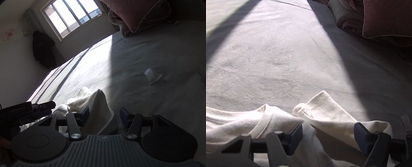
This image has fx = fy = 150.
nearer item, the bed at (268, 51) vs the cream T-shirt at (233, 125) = cream T-shirt
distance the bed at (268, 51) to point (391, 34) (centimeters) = 50.1
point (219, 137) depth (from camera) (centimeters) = 14.3
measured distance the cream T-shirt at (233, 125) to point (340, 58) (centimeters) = 33.4
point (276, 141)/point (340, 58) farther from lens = point (340, 58)
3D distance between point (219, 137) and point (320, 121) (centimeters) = 13.2
